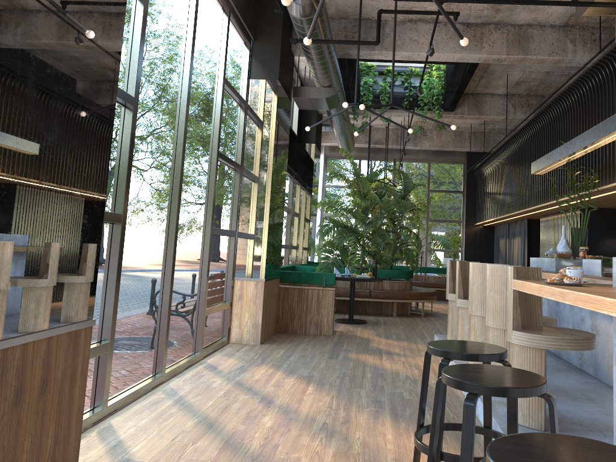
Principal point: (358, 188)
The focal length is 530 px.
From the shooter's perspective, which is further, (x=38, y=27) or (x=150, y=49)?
(x=150, y=49)

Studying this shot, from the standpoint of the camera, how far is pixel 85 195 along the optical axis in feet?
8.10

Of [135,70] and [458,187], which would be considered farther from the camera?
[458,187]

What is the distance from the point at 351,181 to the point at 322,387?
22.1ft

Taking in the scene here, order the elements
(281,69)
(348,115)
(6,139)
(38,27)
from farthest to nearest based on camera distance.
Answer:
(348,115)
(281,69)
(38,27)
(6,139)

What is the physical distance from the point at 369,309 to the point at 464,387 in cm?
835

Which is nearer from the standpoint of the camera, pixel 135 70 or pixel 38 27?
pixel 38 27

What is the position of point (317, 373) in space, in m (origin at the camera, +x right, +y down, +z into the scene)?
(-0.39, 1.76, 5.07)

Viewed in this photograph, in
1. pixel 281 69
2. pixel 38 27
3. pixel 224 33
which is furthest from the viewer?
pixel 281 69

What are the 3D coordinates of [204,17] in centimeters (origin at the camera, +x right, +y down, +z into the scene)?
(-151, -168, 524)

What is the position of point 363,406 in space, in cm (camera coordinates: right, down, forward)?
(3, 166, 406)

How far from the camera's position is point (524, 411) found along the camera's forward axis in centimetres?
330

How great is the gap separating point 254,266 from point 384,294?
382 centimetres

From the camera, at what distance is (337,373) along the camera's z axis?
511 centimetres

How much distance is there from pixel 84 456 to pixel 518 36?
6.92 metres

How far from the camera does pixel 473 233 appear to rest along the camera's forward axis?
1440 centimetres

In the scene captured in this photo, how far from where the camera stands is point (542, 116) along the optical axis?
8584 millimetres

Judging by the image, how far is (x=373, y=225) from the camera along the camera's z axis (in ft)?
34.1

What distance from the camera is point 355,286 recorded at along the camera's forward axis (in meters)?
10.3

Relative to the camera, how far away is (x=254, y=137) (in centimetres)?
670

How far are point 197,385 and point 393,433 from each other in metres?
1.83

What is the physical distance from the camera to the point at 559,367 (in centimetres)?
519

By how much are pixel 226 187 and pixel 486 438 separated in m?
4.22
